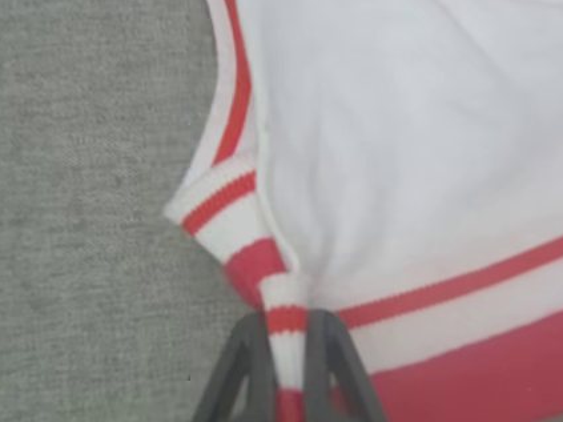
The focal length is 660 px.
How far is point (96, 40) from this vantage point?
0.588 feet

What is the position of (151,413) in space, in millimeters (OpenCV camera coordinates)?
(-28, 43, 137)

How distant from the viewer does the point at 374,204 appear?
0.405 ft

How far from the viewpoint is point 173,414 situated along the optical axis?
0.450 ft

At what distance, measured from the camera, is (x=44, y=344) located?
0.466ft

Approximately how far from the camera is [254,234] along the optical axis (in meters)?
0.118

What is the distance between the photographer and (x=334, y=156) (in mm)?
127

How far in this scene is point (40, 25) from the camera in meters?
0.181

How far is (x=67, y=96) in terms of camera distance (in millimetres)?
170

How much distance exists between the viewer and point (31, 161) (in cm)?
16.1
